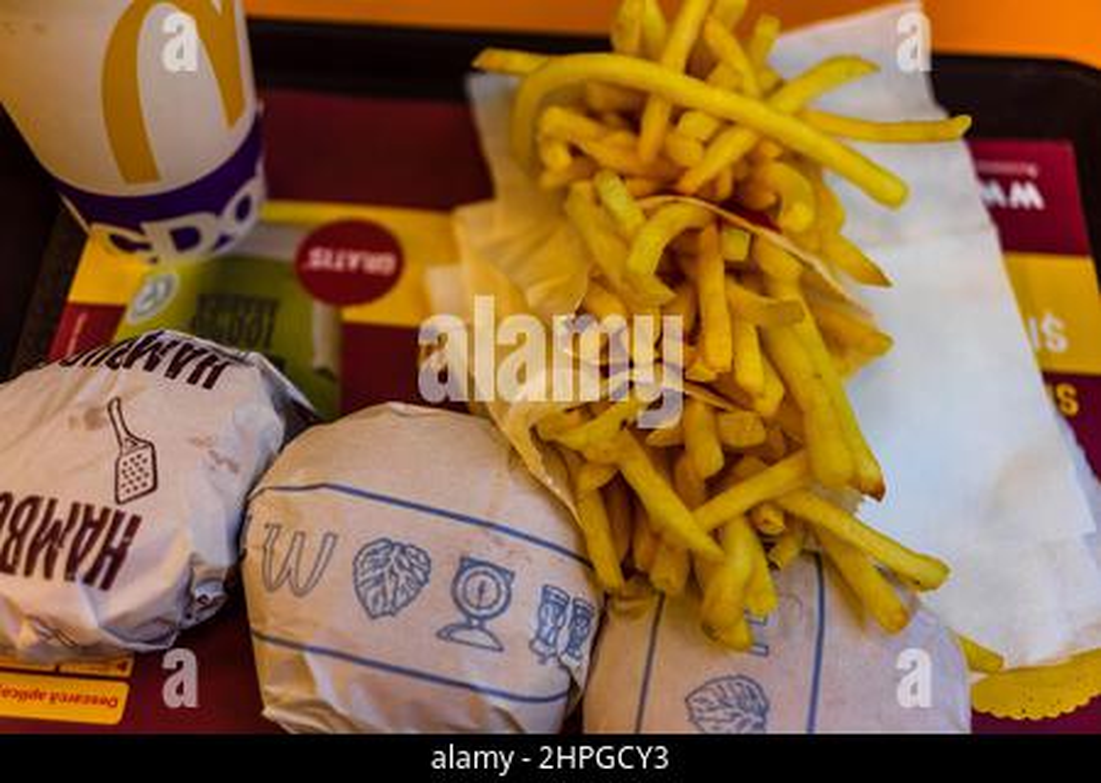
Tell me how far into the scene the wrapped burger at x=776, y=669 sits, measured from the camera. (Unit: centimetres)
48.6cm
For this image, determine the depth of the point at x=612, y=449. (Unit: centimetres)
48.8cm
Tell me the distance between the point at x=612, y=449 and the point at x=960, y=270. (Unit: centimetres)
16.0cm
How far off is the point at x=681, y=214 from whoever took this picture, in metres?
0.511m
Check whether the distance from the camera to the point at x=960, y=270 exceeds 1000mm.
nope
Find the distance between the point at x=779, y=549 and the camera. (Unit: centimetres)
49.5cm
